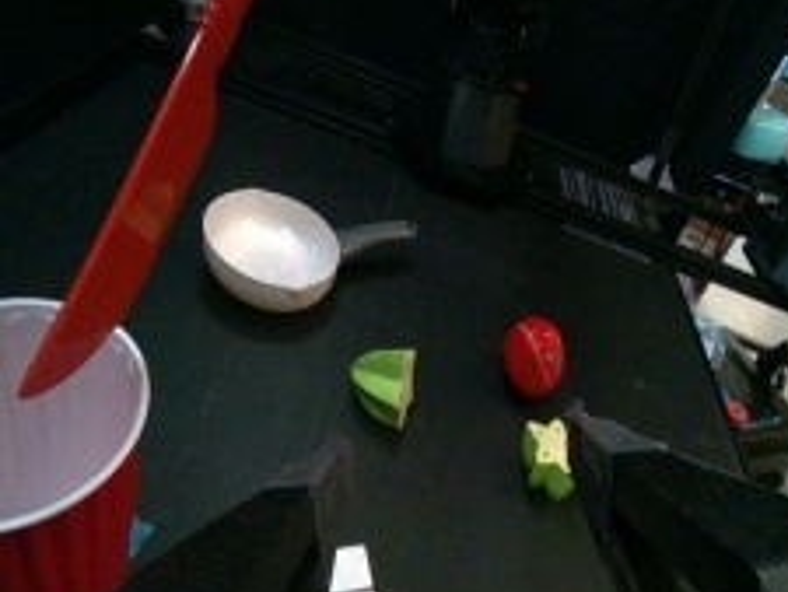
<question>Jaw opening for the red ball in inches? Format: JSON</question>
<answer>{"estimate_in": 2.0}</answer>
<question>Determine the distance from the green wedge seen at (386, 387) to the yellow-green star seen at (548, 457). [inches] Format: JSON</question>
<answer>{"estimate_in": 5.3}</answer>
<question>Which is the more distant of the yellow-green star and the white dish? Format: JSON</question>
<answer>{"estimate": "white dish"}</answer>
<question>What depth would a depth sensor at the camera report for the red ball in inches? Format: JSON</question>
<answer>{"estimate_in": 19.3}</answer>
